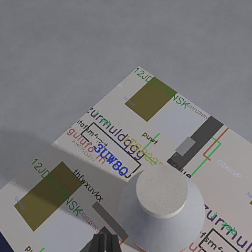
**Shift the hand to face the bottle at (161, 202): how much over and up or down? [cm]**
right by 3.2 cm, up by 0.8 cm

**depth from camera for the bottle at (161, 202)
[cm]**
16.1 cm

